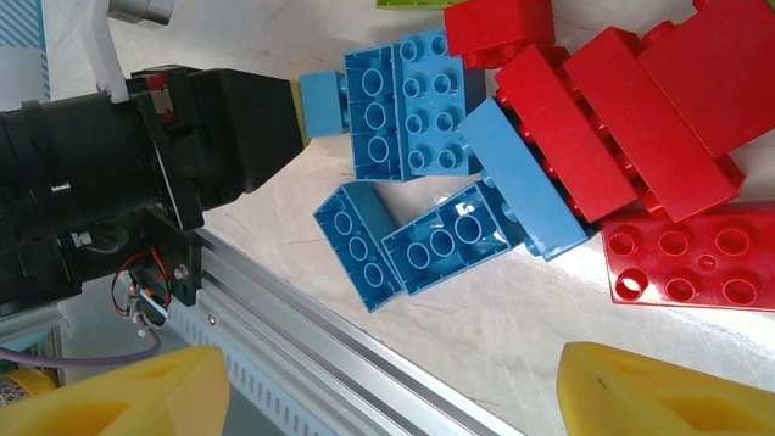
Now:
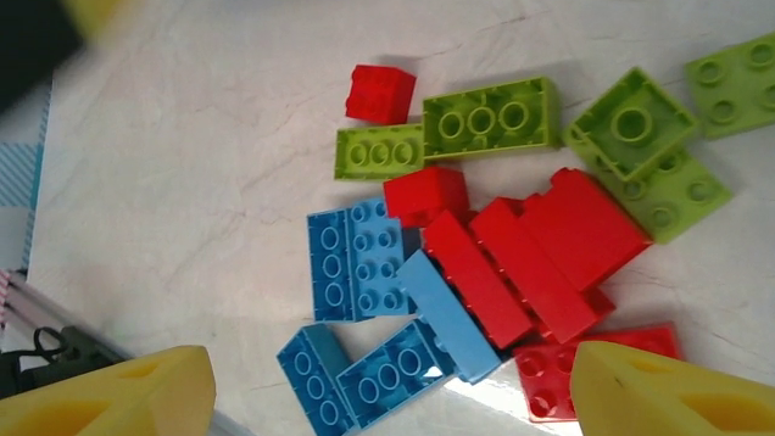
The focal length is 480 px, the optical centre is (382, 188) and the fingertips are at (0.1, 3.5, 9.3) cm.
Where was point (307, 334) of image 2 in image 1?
[347, 192]
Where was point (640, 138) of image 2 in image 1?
out of view
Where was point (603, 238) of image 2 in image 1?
[769, 85]
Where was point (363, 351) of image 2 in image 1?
[413, 213]
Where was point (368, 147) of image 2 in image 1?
out of view
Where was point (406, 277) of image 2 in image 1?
[470, 132]
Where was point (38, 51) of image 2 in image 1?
out of view
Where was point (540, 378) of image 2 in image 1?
[633, 256]
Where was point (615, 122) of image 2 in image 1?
out of view
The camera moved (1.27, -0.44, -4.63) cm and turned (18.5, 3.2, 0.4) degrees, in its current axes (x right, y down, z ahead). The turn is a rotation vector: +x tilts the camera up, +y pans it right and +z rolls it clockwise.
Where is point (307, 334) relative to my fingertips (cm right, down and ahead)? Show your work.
In image 1: (347, 192)
Lens distortion: small
Without the rotation = (347, 192) rotated by (-18.5, -3.2, -0.4) degrees = (317, 354)
Shift in y = 354 - 334 = 20 px
Pixels from centre = 354 - 188 = 166 px
Depth = (focal length × move down - pixels from centre × move ahead) / shift = (480 × (-0.44) - 166 × (-4.63)) / 20 = (-211.2 - (-768.58)) / 20 = 557.38 / 20 = 27.9 cm
Right of the camera = (x - centre x) × depth / focal length = (307 - 382) × 27.9 / 480 = -4.4 cm
Down from the camera = (y - centre y) × depth / focal length = (334 - 188) × 27.9 / 480 = 8.5 cm
From the fingertips = (right, down, depth) - fingertips = (-4.4, 8.5, 27.9) - (0.1, 3.5, 9.3) = (-4.5, 5.0, 18.6) cm
Between the fingers? no
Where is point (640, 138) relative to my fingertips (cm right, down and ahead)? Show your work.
In image 1: out of view, so can't triangulate
Depth by eye ≈ 17.7 cm
Right of the camera = (x - centre x) × depth / focal length = (640 - 382) × 17.7 / 480 = 9.5 cm
Down from the camera = (y - centre y) × depth / focal length = (138 - 188) × 17.7 / 480 = -1.8 cm
From the fingertips = (right, down, depth) - fingertips = (9.5, -1.8, 17.7) - (0.1, 3.5, 9.3) = (9.4, -5.3, 8.4) cm
Between the fingers? no
